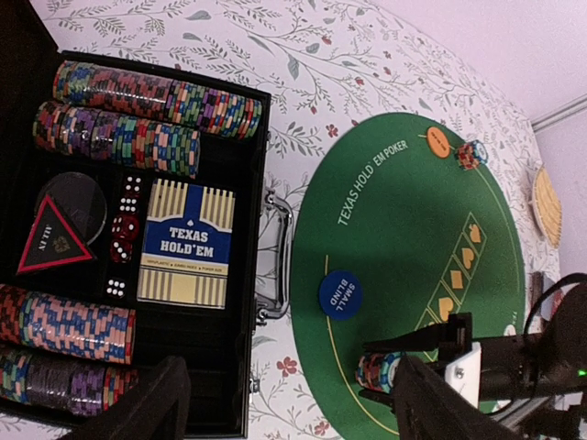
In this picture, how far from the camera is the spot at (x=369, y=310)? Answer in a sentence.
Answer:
Along the camera's viewing axis, the spot at (x=369, y=310) is 0.301 m out.
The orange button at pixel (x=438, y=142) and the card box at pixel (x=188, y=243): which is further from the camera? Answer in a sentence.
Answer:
Given the orange button at pixel (x=438, y=142) and the card box at pixel (x=188, y=243), the farther one from the lens is the orange button.
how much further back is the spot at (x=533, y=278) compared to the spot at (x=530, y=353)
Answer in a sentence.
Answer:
Compared with the spot at (x=530, y=353), the spot at (x=533, y=278) is farther from the lens by 0.313 m.
